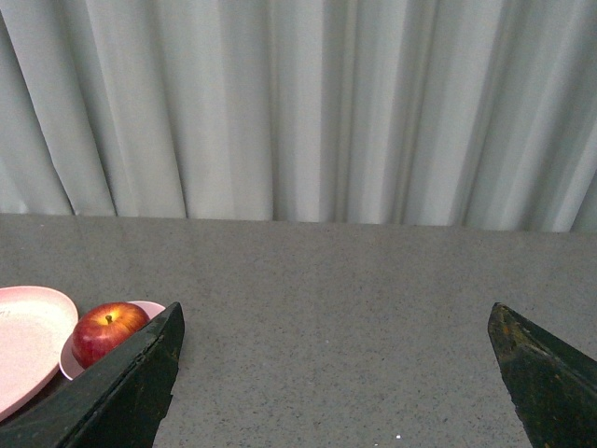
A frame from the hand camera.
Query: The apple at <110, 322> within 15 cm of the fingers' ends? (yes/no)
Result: no
